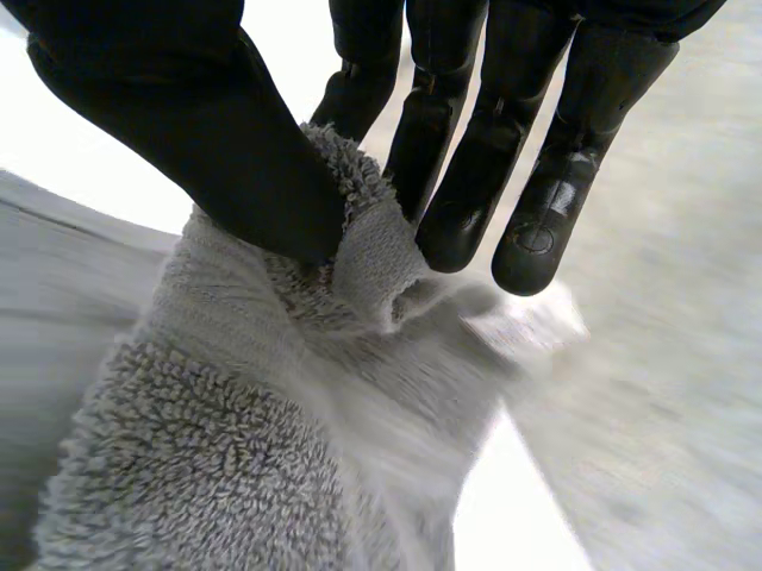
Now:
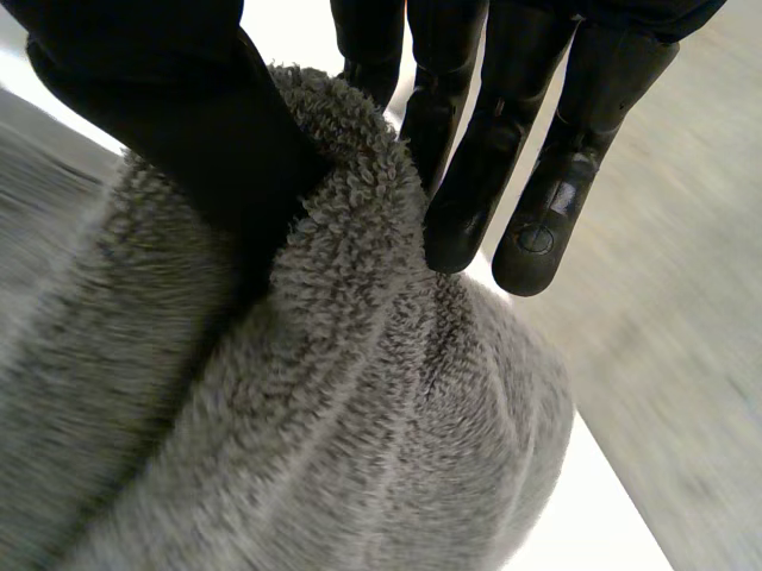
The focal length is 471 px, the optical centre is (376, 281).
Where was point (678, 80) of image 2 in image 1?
out of view
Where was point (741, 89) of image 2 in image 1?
out of view
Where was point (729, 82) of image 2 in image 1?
out of view
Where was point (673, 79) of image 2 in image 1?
out of view
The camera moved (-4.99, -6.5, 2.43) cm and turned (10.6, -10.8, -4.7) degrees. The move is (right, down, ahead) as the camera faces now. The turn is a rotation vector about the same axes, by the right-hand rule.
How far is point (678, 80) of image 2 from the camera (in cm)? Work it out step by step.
Same point in image 1: out of view, so can't triangulate
Depth ≈ 61.6 cm
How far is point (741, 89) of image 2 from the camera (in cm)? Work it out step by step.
Same point in image 1: out of view, so can't triangulate
Depth ≈ 57.0 cm
